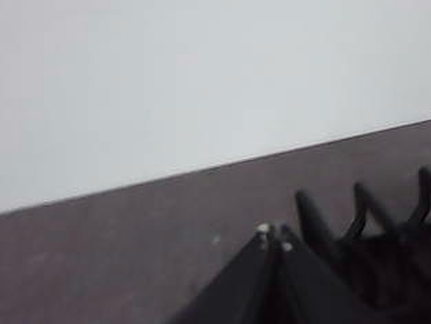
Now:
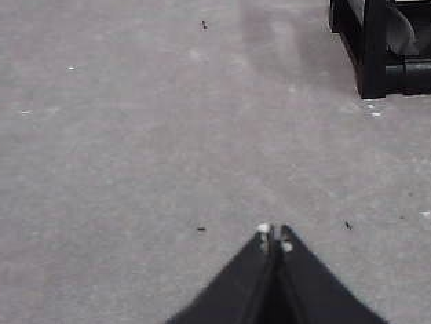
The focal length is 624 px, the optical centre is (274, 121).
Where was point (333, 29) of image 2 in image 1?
hidden
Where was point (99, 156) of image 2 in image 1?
out of view
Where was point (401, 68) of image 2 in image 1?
hidden
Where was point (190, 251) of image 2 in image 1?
out of view
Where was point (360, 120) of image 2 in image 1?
out of view
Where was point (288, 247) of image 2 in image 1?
on the gripper
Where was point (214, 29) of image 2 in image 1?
hidden
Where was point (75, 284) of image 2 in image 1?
out of view
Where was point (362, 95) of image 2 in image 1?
out of view
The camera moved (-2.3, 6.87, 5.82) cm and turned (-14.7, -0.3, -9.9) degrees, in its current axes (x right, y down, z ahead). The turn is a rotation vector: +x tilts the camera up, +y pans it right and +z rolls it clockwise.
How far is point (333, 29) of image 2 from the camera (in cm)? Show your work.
Match in image 1: hidden, so can't triangulate
Estimated depth ≈ 50.4 cm
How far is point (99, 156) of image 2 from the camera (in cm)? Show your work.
Match in image 1: out of view, so can't triangulate
Estimated depth ≈ 36.0 cm
